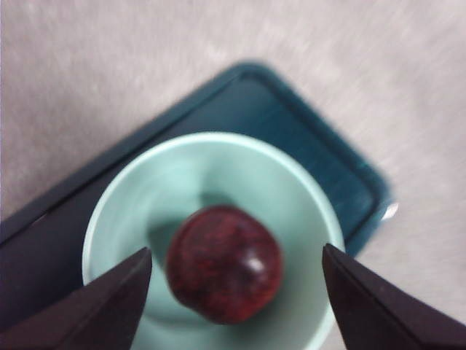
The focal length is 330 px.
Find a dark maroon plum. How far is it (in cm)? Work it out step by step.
Position in the image: (224, 265)
Opposite edges: (175, 235), (274, 294)
Size in pixels = sqrt((274 - 175)^2 + (294 - 235)^2) = 115 px
Actual size ≈ 5.7 cm
Distance = focal length * actual size / size in pixels = 330 * 5.7 / 115 = 16.4 cm
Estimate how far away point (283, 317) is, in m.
0.182
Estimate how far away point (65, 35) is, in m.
0.248
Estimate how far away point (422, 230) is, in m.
0.251
